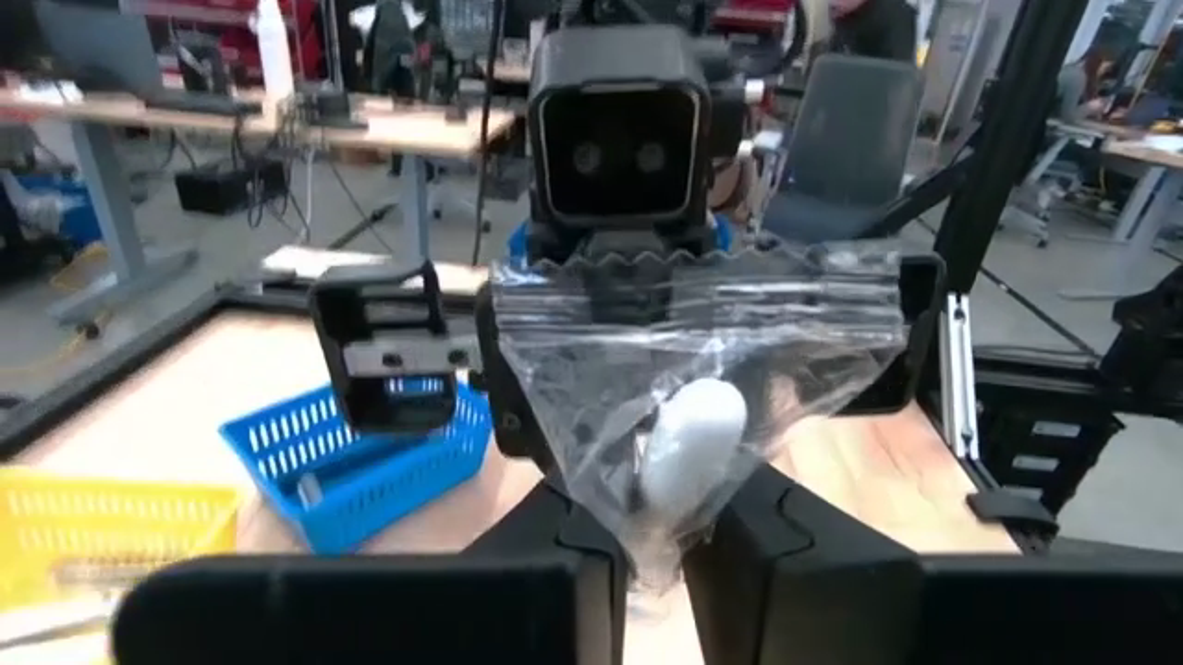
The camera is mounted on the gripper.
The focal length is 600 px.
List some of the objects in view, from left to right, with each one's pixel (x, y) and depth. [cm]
- yellow plastic basket: [47, 521]; 34.2 cm
- computer monitor: [98, 48]; 205.1 cm
- white bottle: [270, 28]; 210.0 cm
- wooden desk: [424, 130]; 212.8 cm
- wooden desk: [895, 475]; 49.5 cm
- black storage crate: [1039, 446]; 62.5 cm
- wooden desk: [1091, 128]; 366.0 cm
- wooden desk: [1148, 207]; 383.2 cm

